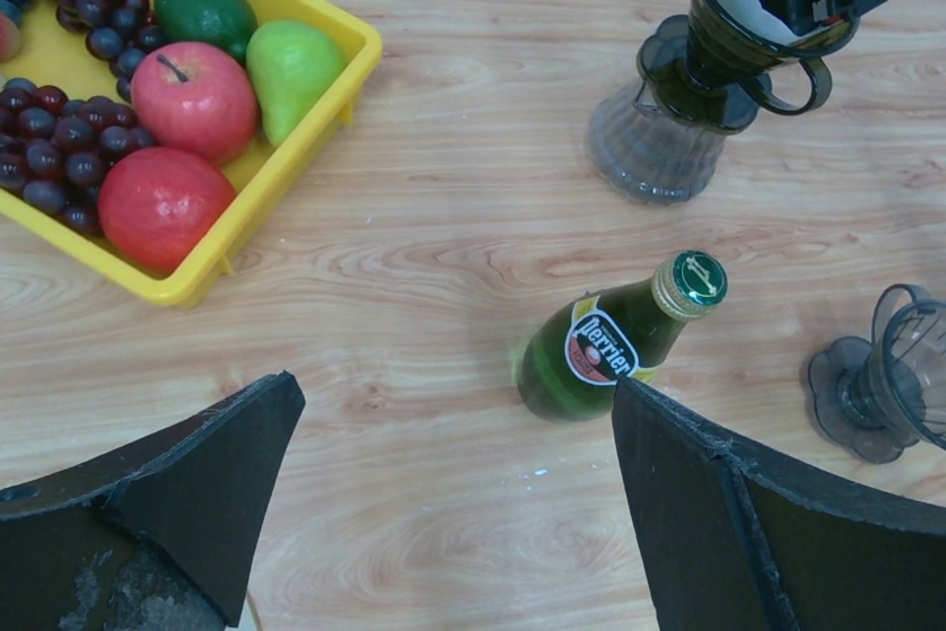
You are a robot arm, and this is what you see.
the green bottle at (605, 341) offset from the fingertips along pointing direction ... 8.8 centimeters
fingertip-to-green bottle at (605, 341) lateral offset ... right 7.5 centimeters
